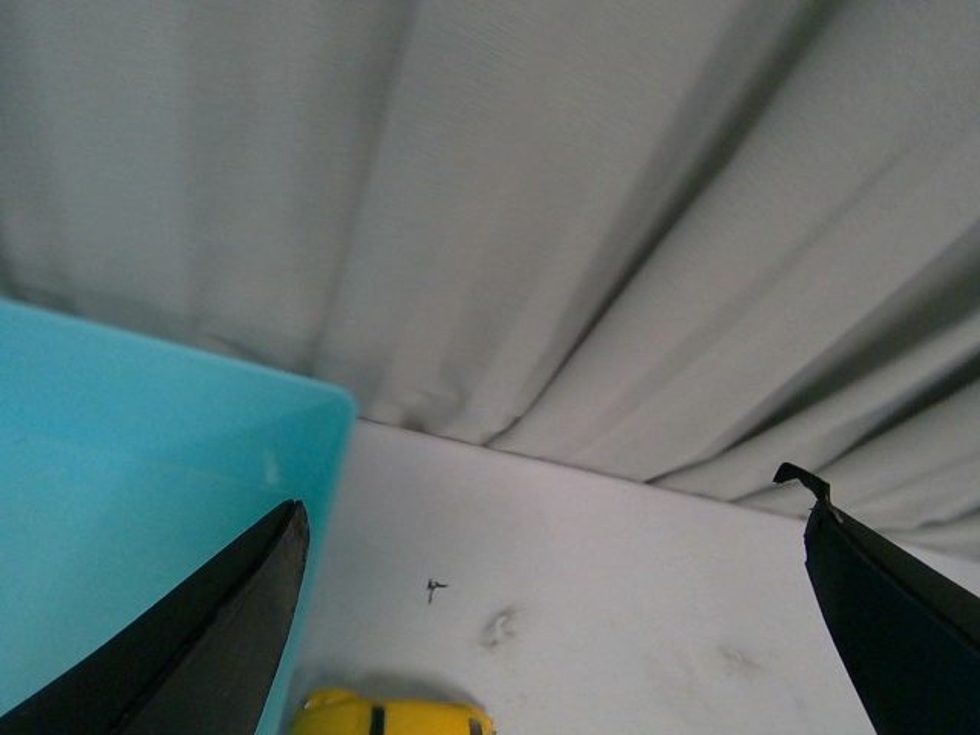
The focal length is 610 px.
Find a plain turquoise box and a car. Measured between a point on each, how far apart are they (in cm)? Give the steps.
Plain turquoise box: at (147, 450), depth ≈ 35.2 cm
Car: at (331, 711), depth ≈ 28.7 cm
Gap across the image ≈ 16.9 cm
Depth gap = 35.2 - 28.7 = 6.5 cm
Total distance = sqrt(gap across the image^2 + depth gap^2) = sqrt(16.9^2 + 6.5^2) = 18.1 cm
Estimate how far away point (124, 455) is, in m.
0.351
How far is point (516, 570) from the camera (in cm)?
40.3
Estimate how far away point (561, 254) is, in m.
0.292
